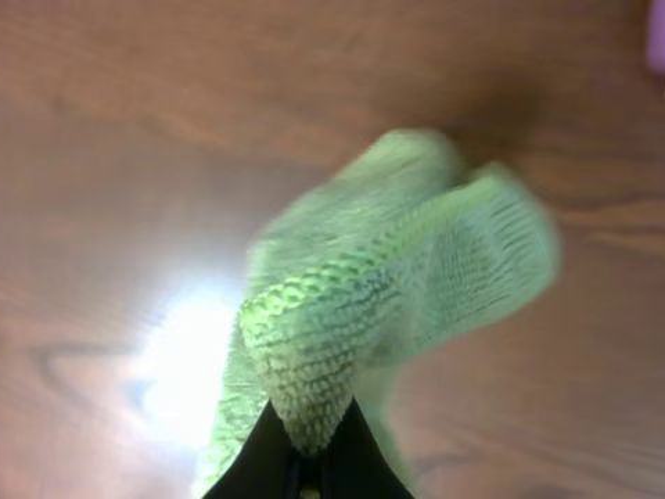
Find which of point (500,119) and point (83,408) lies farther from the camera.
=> The more distant is point (83,408).
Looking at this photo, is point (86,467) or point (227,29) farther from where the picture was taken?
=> That would be point (86,467).
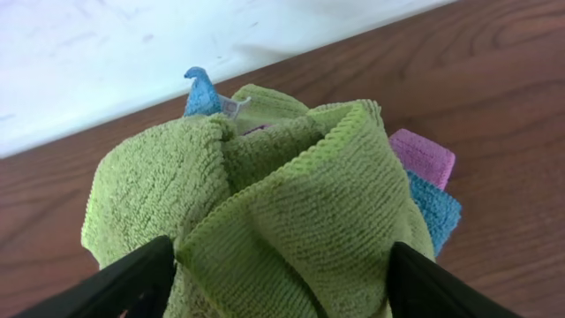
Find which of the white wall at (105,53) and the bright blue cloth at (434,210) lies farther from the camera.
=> The more distant is the white wall.
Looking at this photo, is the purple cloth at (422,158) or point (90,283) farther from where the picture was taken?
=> That would be the purple cloth at (422,158).
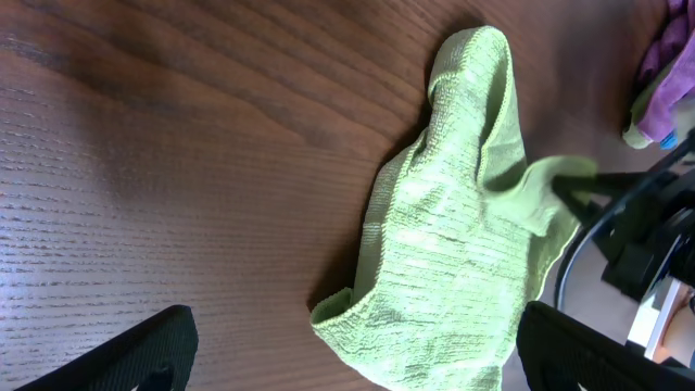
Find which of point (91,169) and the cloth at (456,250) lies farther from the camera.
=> The more distant is the cloth at (456,250).
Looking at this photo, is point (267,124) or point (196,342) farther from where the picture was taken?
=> That would be point (267,124).
